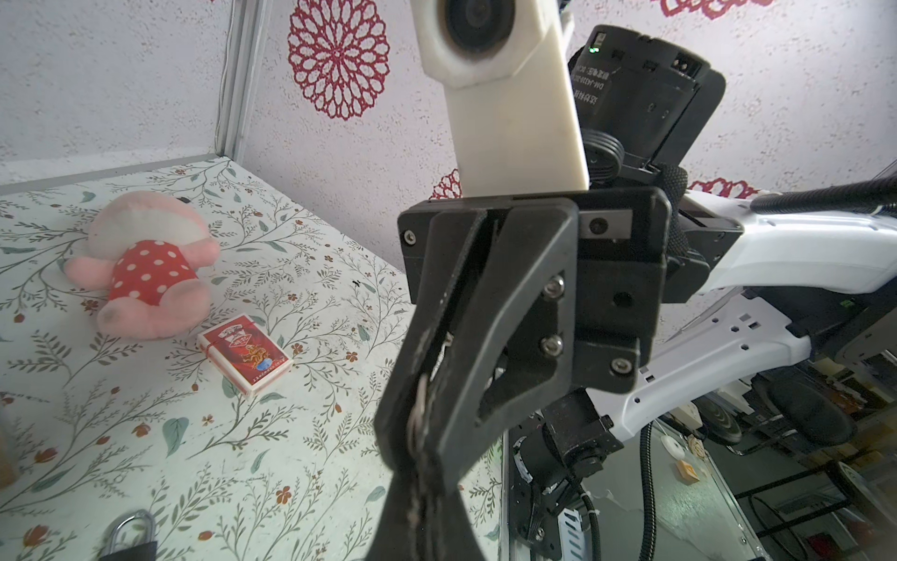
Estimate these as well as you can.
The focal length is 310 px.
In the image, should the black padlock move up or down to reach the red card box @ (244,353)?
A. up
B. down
A
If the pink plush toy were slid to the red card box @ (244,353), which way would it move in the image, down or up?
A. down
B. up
A
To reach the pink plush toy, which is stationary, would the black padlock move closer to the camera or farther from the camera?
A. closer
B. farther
B
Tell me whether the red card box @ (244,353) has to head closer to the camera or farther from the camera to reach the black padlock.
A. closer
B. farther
A
